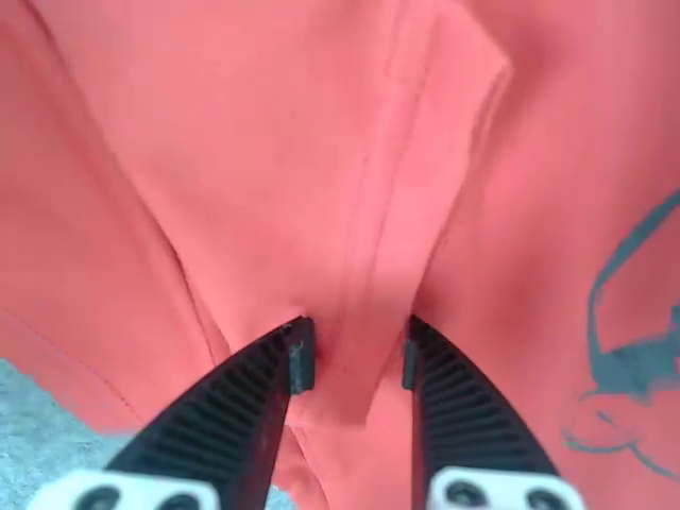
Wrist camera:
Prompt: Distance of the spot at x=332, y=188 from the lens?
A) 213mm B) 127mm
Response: B) 127mm

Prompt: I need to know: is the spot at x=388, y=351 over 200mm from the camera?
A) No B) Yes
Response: A) No

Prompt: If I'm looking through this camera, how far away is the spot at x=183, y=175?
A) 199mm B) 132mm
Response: B) 132mm

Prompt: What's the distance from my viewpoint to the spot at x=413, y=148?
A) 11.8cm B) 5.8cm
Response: A) 11.8cm

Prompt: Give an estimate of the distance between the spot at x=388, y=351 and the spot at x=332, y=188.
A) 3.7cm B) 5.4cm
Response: B) 5.4cm

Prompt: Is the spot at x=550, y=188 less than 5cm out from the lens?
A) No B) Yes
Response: A) No

